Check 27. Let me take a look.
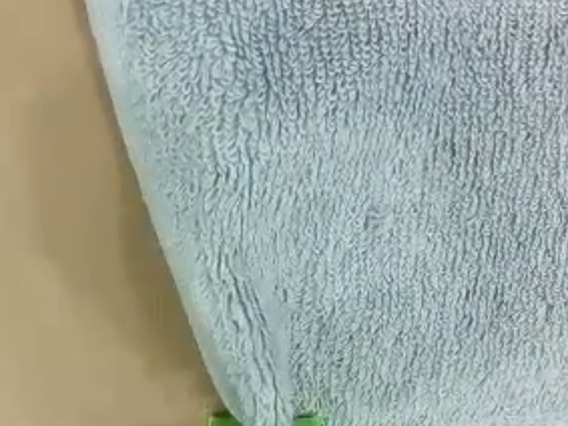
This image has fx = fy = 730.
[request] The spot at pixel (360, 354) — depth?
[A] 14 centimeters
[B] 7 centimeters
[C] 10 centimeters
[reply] [A] 14 centimeters
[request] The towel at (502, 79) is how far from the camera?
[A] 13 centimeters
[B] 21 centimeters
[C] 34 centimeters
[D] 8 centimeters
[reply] [A] 13 centimeters
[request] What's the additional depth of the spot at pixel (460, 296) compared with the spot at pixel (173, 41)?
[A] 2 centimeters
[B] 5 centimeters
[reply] [A] 2 centimeters
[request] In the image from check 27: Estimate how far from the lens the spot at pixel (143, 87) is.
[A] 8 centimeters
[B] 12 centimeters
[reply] [B] 12 centimeters
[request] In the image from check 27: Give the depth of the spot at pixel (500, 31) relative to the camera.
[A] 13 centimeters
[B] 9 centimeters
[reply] [A] 13 centimeters
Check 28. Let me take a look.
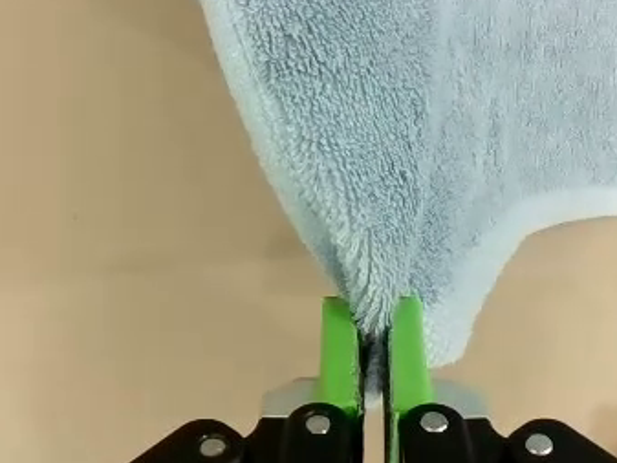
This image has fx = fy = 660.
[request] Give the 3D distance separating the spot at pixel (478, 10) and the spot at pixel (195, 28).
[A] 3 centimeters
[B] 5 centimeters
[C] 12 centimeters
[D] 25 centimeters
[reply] [C] 12 centimeters
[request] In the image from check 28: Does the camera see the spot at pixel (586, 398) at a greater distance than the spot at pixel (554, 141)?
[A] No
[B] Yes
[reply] [B] Yes
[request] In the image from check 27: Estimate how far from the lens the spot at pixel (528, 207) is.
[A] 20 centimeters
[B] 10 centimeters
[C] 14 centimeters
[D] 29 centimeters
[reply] [C] 14 centimeters
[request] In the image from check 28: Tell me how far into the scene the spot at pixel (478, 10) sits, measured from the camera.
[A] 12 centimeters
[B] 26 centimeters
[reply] [B] 26 centimeters
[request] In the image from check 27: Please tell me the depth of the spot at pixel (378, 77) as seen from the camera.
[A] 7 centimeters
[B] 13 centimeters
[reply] [B] 13 centimeters
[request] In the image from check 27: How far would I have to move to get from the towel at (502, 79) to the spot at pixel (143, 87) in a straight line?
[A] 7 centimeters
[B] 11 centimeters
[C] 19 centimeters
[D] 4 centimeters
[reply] [A] 7 centimeters
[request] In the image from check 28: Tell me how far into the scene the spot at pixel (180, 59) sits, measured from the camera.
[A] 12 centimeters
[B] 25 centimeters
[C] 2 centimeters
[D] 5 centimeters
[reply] [B] 25 centimeters
